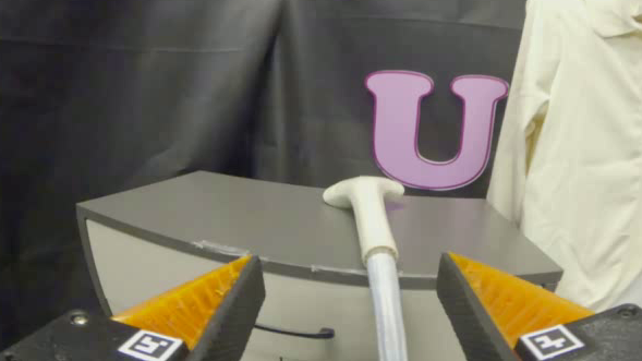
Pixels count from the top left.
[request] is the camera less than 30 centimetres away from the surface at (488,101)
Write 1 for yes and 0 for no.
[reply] 0
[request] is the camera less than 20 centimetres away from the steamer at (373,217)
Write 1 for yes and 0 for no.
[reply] 0
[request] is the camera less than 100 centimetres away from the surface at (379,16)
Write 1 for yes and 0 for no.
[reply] 1
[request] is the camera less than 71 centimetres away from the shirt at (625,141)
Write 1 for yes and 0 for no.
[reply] 1
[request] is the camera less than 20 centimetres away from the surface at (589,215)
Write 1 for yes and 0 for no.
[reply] 0
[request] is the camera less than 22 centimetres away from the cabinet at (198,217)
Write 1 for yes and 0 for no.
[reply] 0
